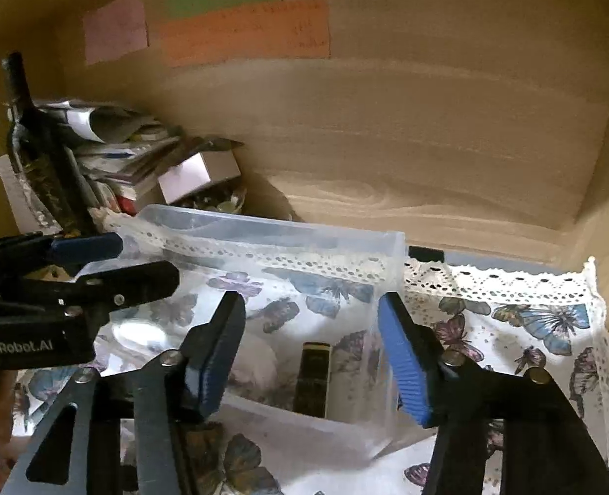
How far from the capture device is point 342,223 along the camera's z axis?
37.8cm

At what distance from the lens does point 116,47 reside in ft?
0.979

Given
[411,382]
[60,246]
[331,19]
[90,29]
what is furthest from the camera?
[90,29]

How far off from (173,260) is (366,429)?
0.278 meters

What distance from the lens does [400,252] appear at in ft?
0.729

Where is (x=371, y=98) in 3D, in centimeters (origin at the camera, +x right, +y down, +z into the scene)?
(6.7, -14.9, 27.4)

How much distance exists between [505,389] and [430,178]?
281 mm

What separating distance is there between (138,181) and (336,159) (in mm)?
228

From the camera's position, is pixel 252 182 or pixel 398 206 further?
pixel 252 182

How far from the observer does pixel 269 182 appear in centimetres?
37.3

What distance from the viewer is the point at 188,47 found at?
28.3 centimetres

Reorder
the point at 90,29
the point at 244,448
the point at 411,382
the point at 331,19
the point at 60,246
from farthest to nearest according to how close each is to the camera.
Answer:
the point at 90,29, the point at 331,19, the point at 244,448, the point at 60,246, the point at 411,382

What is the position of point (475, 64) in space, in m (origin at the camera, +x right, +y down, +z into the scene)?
(0.162, -0.170, 0.216)

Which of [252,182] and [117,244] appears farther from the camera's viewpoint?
[252,182]

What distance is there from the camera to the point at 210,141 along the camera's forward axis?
325 millimetres

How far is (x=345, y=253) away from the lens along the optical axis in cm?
29.5

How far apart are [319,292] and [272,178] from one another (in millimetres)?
159

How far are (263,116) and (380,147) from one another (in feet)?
0.447

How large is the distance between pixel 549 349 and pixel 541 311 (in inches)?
1.68

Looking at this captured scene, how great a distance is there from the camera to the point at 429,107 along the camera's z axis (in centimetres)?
26.0

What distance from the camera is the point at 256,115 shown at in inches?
12.64

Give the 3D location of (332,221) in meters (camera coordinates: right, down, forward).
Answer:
(0.035, -0.032, 0.382)
